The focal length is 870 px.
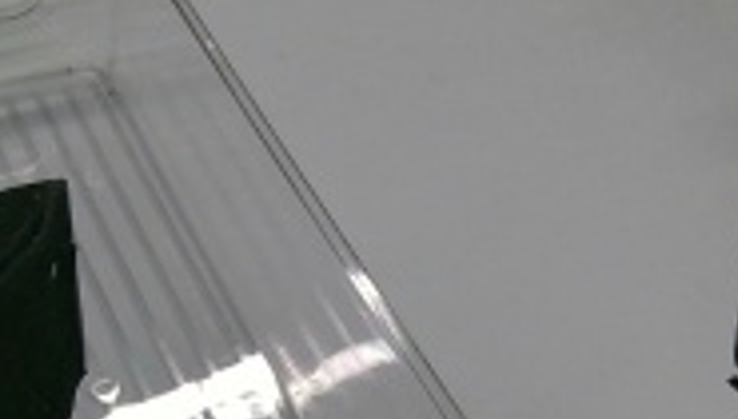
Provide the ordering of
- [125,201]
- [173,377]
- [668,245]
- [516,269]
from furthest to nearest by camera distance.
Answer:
[668,245] → [516,269] → [125,201] → [173,377]

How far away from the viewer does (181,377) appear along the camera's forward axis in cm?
24.9

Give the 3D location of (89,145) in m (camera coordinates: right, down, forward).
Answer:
(-0.095, -0.022, 0.294)

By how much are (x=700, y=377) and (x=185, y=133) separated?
19.8 cm

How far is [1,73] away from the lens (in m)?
0.303

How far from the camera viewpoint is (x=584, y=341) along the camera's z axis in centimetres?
29.4

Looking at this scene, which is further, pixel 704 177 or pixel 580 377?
pixel 704 177

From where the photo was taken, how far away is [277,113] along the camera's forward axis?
0.327m

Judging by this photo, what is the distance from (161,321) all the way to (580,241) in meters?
0.157

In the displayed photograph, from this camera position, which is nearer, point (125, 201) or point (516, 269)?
point (125, 201)

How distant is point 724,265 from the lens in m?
0.333

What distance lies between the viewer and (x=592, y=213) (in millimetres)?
334

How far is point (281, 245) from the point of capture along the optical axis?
0.947 feet

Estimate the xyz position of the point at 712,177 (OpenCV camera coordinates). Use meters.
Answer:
(0.144, -0.013, 0.365)

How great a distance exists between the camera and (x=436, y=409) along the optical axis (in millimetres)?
180

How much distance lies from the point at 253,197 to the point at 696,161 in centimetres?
19.2

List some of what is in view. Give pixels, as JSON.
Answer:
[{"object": "clear tray", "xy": [173, 409]}]

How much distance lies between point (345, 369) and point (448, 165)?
0.330ft
